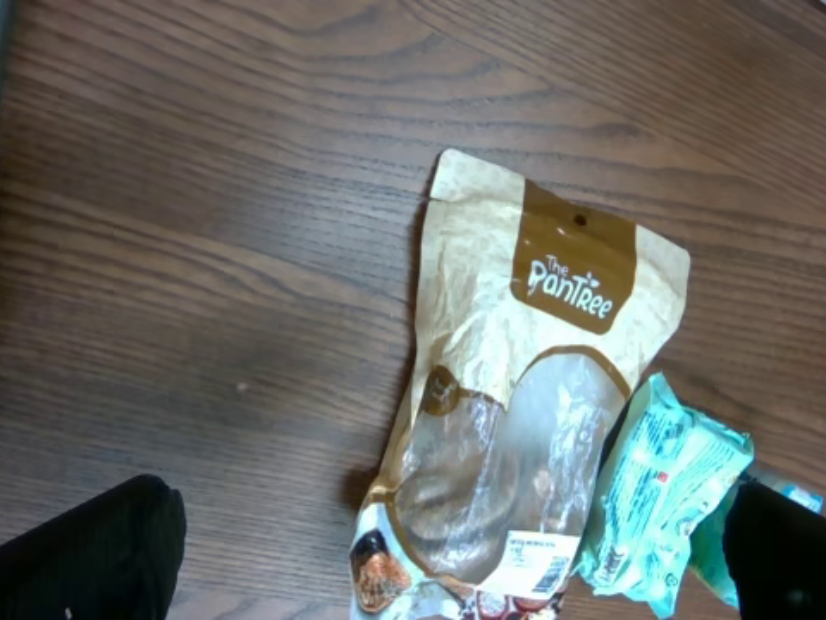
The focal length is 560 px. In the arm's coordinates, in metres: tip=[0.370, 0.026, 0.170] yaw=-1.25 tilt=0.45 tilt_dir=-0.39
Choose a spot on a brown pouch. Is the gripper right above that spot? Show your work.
Brown pouch: pixel (553, 283)
Where the gripper would land: (330, 336)
Gap right in the image ≈ 0.099 m
Gap up in the image ≈ 0.026 m
Image right, in the arm's axes = (cos(yaw), sin(yaw)) = (cos(-1.25), sin(-1.25)) = (0.315, -0.949)
Image up, in the arm's axes = (-sin(yaw), cos(yaw)) = (0.949, 0.315)
Move = gap right * image right + gap up * image up = 0.099 * (0.315, -0.949) + 0.026 * (0.949, 0.315) = (0.056, -0.086) m
Target = tip + move = (0.370, 0.026) + (0.056, -0.086) = (0.426, -0.060) m
Length of the move = sqrt(0.056^2 + (-0.086)^2) = 0.103 m
Lined up (within 0.02 m)? 0.103 >= 0.02, so no
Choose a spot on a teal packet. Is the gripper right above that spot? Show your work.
Teal packet: pixel (678, 457)
Where the gripper would land: (330, 336)
Gap right in the image ≈ 0.176 m
Gap up in the image ≈ -0.066 m
Image right, in the arm's axes = (cos(yaw), sin(yaw)) = (cos(-1.25), sin(-1.25)) = (0.315, -0.949)
Image up, in the arm's axes = (-sin(yaw), cos(yaw)) = (0.949, 0.315)
Move = gap right * image right + gap up * image up = 0.176 * (0.315, -0.949) + (-0.066) * (0.949, 0.315) = (-0.007, -0.188) m
Target = tip + move = (0.370, 0.026) + (-0.007, -0.188) = (0.363, -0.162) m
Length of the move = sqrt((-0.007)^2 + (-0.188)^2) = 0.188 m
Lined up (within 0.02 m)? 0.188 >= 0.02, so no
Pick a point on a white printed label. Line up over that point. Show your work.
White printed label: pixel (530, 574)
Where the gripper would land: (330, 336)
Gap right in the image ≈ 0.091 m
Gap up in the image ≈ -0.117 m
Image right, in the arm's axes = (cos(yaw), sin(yaw)) = (cos(-1.25), sin(-1.25)) = (0.315, -0.949)
Image up, in the arm's axes = (-sin(yaw), cos(yaw)) = (0.949, 0.315)
Move = gap right * image right + gap up * image up = 0.091 * (0.315, -0.949) + (-0.117) * (0.949, 0.315) = (-0.082, -0.123) m
Target = tip + move = (0.370, 0.026) + (-0.082, -0.123) = (0.288, -0.097) m
Length of the move = sqrt((-0.082)^2 + (-0.123)^2) = 0.148 m
Lined up before the move (within 0.02 m)? 0.148 >= 0.02, so no
